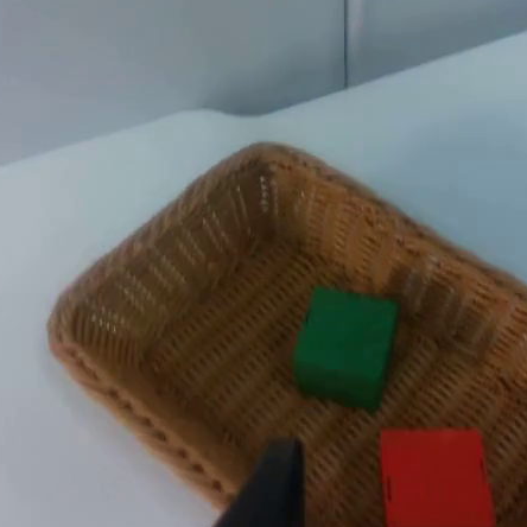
**Toward which side of the image, left or right, must the basket @ (178, 330) move to be horizontally centred?**
right

**So if the basket @ (178, 330) were to go to where the green cube @ (344, 344) is, what's that move in the camera's left/right, up/down and forward/back? (in cm)**
right 10.1 cm; down 0.4 cm; back 6.6 cm

**Seen from the camera, does the basket @ (178, 330) appear closer or farther than the red cube @ (437, 490)?**
farther

**The basket @ (178, 330) is the destination. Which way should the red cube @ (437, 490) be pushed: left or right?**
left

